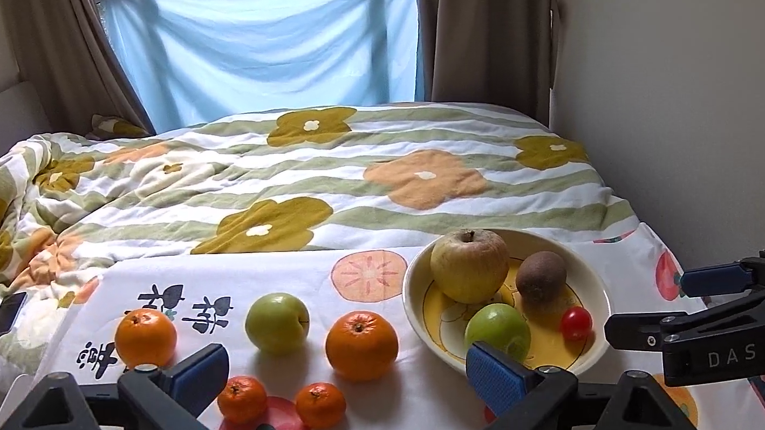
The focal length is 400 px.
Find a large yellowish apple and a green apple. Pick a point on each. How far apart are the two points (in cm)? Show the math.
Large yellowish apple: at (469, 260), depth ≈ 32.9 cm
Green apple: at (277, 319), depth ≈ 32.2 cm
Gap in the image plane ≈ 16.6 cm
Depth gap = 32.9 − 32.2 = 0.7 cm
Distance = √(gap in the image plane² + depth gap²) = √(16.6² + 0.7²) = 16.6 cm
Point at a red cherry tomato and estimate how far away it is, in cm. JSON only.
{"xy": [576, 324], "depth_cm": 30.4}
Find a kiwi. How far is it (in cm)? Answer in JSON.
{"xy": [541, 278], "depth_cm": 33.7}
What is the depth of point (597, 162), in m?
1.096
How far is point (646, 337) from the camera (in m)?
0.146
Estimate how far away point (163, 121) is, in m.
1.591
